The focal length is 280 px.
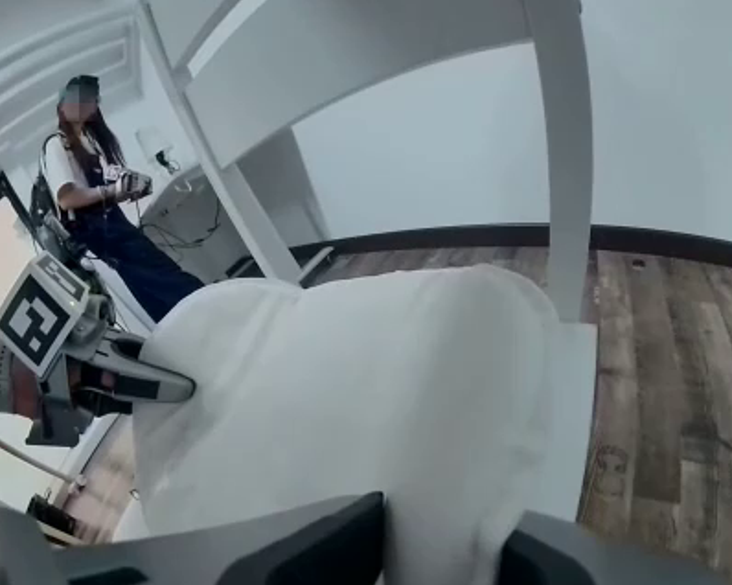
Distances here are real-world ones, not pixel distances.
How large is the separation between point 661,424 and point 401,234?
1307 mm

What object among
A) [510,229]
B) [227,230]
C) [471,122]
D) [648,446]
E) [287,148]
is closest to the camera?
[648,446]

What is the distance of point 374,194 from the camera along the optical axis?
1.402 meters

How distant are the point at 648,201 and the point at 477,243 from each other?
2.348ft

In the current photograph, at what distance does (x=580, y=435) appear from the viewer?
115mm

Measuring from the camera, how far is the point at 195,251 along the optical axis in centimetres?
211.4

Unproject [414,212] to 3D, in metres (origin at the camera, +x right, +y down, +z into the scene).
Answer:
(0.227, -0.391, 1.346)

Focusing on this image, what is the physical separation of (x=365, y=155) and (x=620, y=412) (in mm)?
1364

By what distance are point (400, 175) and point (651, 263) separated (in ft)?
3.571

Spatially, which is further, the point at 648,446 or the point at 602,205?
the point at 602,205

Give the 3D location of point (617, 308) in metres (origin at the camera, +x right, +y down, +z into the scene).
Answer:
(0.750, 0.008, 0.646)

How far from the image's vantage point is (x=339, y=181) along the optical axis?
1.457 meters

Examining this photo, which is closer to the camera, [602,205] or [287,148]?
[602,205]

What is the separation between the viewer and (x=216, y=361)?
0.265 meters

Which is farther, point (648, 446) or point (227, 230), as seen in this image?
point (227, 230)

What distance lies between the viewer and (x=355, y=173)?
138.1cm

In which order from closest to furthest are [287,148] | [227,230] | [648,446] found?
1. [648,446]
2. [287,148]
3. [227,230]

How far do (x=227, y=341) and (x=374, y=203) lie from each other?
1.282 meters

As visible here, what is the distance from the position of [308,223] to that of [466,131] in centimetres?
109.9

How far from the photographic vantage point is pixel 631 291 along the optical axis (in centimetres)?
66.6

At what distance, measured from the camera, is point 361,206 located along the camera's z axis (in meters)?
1.495

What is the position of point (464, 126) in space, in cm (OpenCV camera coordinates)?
(34.2, -63.7, 96.5)

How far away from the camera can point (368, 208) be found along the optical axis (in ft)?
4.862
